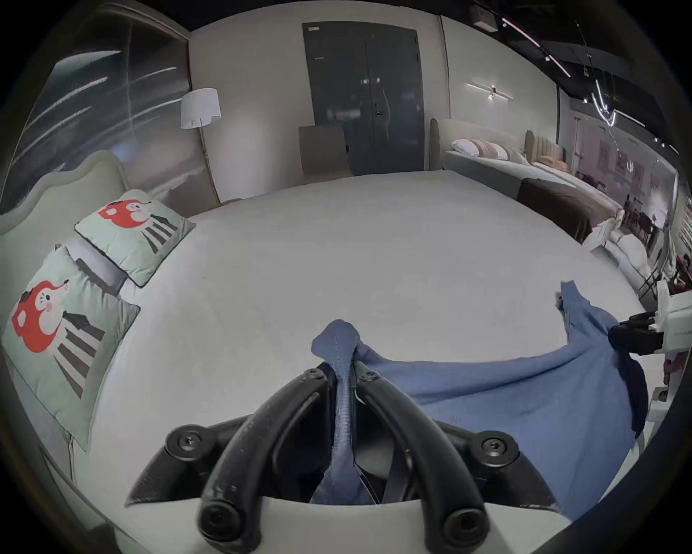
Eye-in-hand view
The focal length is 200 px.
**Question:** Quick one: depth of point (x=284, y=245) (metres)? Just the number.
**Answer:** 0.499

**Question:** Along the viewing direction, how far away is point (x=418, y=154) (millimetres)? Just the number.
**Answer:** 2414

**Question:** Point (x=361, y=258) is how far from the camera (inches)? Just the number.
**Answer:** 16.6

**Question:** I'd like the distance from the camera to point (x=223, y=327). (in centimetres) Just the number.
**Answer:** 31.0

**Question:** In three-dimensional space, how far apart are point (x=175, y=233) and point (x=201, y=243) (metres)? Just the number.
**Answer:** 0.176

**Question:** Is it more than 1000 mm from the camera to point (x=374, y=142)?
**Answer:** yes

